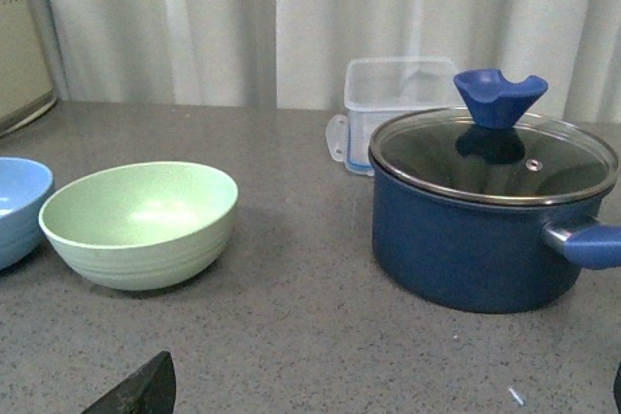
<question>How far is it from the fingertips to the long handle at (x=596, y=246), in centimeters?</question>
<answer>22</answer>
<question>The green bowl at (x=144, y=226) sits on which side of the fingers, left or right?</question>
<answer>left</answer>
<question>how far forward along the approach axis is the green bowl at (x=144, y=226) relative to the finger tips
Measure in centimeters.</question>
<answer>31</answer>
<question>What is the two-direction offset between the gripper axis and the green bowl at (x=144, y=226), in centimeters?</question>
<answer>left 17, then down 13</answer>
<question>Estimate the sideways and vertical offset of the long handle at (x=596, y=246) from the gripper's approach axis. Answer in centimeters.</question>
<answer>right 13, then down 7</answer>
